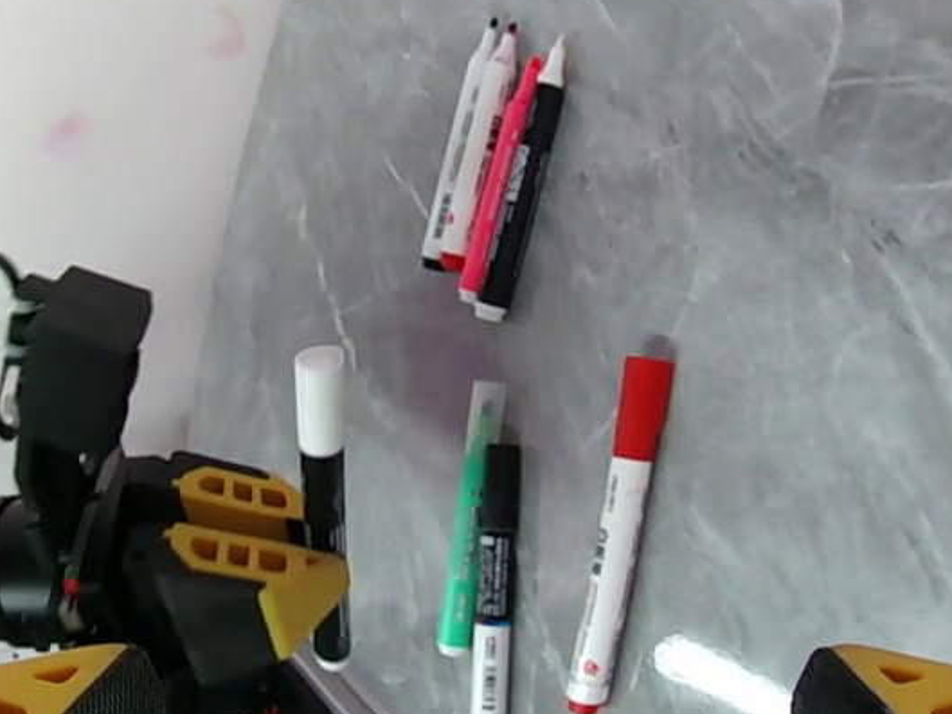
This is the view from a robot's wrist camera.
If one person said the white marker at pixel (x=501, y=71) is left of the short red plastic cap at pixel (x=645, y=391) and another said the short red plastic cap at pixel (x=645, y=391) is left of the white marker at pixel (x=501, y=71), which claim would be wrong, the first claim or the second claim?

the second claim

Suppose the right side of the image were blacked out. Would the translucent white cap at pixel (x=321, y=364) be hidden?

no

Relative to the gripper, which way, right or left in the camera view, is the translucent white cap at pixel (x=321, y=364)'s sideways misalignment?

left

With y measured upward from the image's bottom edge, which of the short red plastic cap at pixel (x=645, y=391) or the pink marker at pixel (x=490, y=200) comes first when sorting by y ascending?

the short red plastic cap

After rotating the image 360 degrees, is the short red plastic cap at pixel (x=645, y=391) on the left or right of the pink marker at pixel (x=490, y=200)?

right

